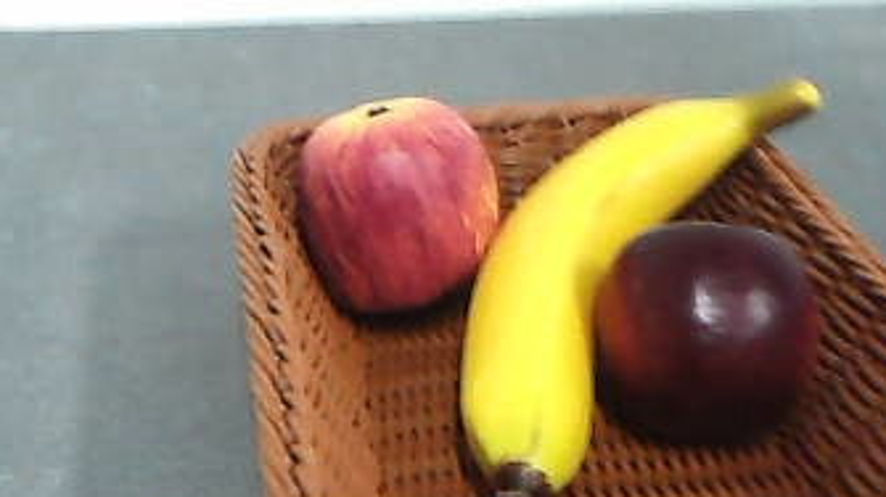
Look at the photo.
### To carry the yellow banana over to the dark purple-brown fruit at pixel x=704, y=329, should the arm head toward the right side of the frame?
yes

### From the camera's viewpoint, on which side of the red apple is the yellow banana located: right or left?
right

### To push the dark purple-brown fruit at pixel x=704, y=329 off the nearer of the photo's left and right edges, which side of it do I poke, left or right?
left

